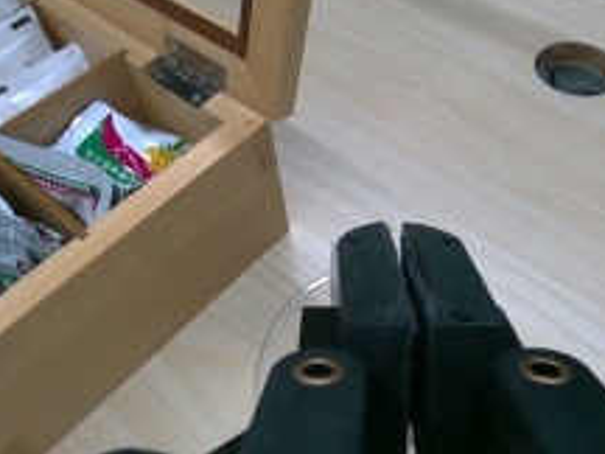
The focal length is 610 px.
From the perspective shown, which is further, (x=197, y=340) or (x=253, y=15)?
(x=197, y=340)

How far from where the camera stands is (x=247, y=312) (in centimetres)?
27.4

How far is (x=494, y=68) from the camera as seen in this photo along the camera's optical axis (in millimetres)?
356

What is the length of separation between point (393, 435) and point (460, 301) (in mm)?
20

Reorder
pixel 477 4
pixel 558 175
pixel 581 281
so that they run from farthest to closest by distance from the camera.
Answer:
pixel 477 4, pixel 558 175, pixel 581 281

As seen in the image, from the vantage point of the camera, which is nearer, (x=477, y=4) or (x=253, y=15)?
(x=253, y=15)

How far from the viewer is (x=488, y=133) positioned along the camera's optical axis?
0.33 metres

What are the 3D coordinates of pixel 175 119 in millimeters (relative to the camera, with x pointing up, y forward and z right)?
(47, 269, -55)

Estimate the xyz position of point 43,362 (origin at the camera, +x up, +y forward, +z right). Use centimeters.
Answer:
(-4.7, 21.5, -8.9)

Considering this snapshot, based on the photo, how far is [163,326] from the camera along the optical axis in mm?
260

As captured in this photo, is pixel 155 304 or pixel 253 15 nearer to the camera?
pixel 253 15

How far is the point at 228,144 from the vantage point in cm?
23.2

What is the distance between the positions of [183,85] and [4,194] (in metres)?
0.08

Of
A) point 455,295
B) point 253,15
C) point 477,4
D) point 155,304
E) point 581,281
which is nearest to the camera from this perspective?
point 455,295

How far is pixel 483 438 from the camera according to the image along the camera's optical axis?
77mm

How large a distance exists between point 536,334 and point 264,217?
129 mm

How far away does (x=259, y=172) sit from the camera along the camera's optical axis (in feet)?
0.83

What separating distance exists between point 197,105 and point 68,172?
0.06 m

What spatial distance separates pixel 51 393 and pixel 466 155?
222 mm

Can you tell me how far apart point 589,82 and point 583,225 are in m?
0.11

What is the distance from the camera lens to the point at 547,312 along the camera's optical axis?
260 mm

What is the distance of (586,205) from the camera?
0.956ft

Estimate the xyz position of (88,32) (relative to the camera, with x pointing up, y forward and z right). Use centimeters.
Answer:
(8.8, 28.2, -9.6)
